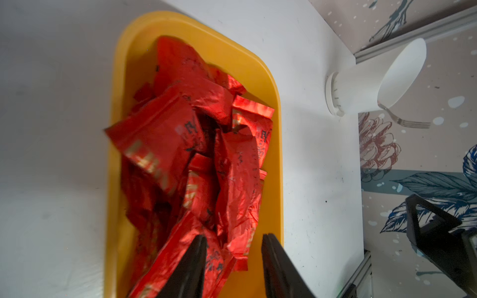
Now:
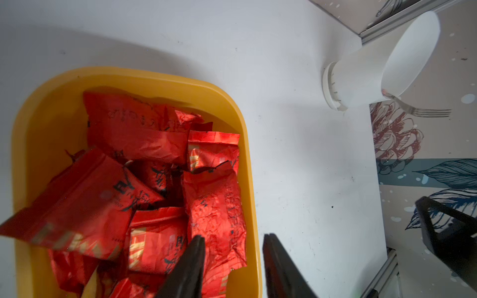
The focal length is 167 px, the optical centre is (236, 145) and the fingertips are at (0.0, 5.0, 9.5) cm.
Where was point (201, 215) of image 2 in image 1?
[237, 169]
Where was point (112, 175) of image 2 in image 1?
[185, 113]
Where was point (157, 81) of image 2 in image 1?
[220, 43]
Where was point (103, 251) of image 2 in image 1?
[168, 184]
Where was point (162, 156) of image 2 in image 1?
[216, 111]
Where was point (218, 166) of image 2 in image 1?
[255, 133]
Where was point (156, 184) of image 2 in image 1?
[205, 139]
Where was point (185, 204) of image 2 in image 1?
[224, 161]
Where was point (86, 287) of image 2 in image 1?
[150, 215]
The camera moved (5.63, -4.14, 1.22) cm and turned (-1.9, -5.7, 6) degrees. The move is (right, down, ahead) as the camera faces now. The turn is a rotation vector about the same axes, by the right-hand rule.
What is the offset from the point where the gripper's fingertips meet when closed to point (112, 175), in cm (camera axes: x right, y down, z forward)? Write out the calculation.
Same point in image 1: (185, 113)
Lens distortion: small
Corrected for the turn = (185, 113) rotated by (1.9, 5.7, -6) degrees = (199, 113)
Shift in x = 199 - 112 = 87 px
Pixels from centre = 199 - 236 = -37 px
Depth = (focal length · move right - pixels from centre · move ahead) / shift = (167 · 5.63 - (-37) · 1.22) / 87 = (940.21 - (-45.14)) / 87 = 985.35 / 87 = 11.3 cm
Right of the camera ≈ -8.3 cm
Down from the camera ≈ 1.9 cm
Offset = (right, down, depth) - fingertips = (-8.3, 1.9, 11.3) - (0.0, 5.0, 9.5) = (-8.3, -3.1, 1.8) cm
Between the fingers? no
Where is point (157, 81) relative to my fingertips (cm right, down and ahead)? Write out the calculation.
Same point in image 1: (220, 43)
Lens distortion: small
Corrected for the turn = (220, 43) rotated by (1.9, 5.7, -6) degrees = (225, 37)
Shift in x = 225 - 157 = 68 px
Pixels from centre = 225 - 236 = -11 px
Depth = (focal length · move right - pixels from centre · move ahead) / shift = (167 · 5.63 - (-11) · 1.22) / 68 = (940.21 - (-13.42)) / 68 = 953.63 / 68 = 14.0 cm
Right of the camera ≈ -6.6 cm
Down from the camera ≈ -5.1 cm
Offset = (right, down, depth) - fingertips = (-6.6, -5.1, 14.0) - (0.0, 5.0, 9.5) = (-6.6, -10.1, 4.5) cm
Between the fingers? no
